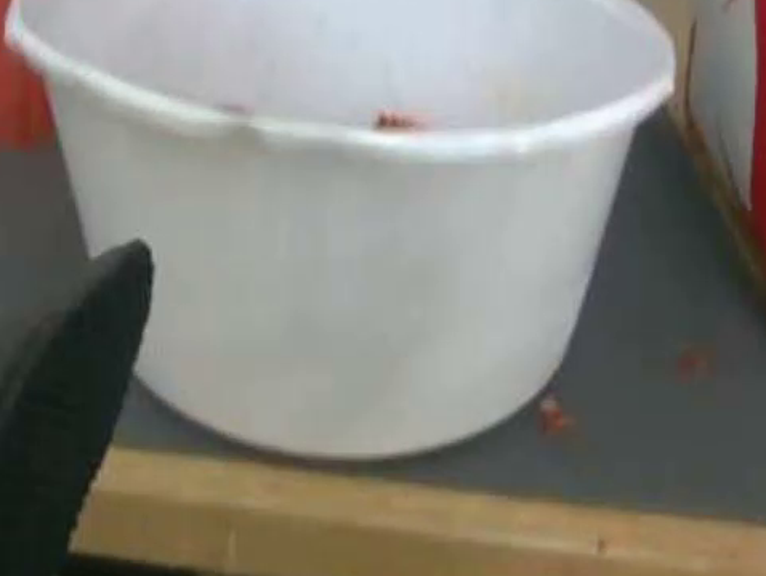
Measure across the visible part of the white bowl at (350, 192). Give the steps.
Actual span ≈ 16.6 cm
Opposite edges: (67, 165), (606, 217)
Span in pixels = √((606 - 67)² + (217 - 165)²) = 542 px
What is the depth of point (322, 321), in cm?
21.7
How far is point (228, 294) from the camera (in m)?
0.220
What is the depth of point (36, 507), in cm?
8.6
